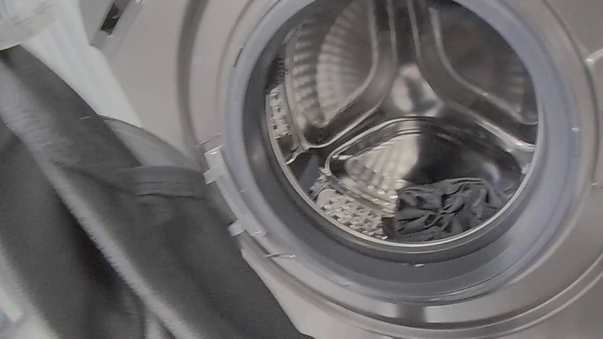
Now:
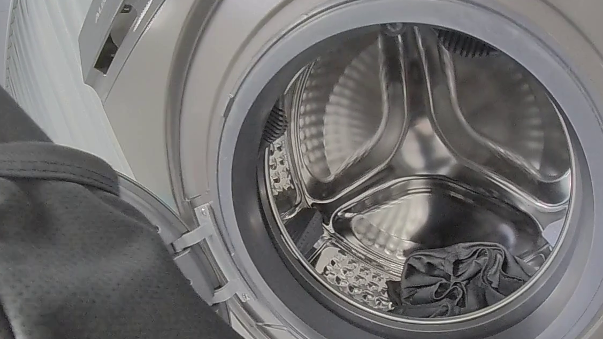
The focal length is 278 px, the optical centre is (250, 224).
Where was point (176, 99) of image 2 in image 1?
[186, 53]
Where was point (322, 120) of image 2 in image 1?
[315, 69]
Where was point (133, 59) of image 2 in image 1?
[141, 20]
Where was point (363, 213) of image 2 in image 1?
[356, 155]
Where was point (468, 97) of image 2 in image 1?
[454, 44]
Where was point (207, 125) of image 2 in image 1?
[216, 75]
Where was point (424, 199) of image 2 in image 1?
[413, 140]
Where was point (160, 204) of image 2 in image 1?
[172, 150]
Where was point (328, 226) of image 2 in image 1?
[324, 170]
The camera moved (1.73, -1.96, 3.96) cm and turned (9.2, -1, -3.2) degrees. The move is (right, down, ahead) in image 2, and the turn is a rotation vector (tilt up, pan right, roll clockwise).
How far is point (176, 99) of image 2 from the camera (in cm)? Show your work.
Match in image 1: (186, 53)
Lens distortion: too large to triangulate
Estimated depth ≈ 25.8 cm
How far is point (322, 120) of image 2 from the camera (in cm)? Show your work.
Match in image 1: (315, 69)
Lens distortion: too large to triangulate
Estimated depth ≈ 48.3 cm
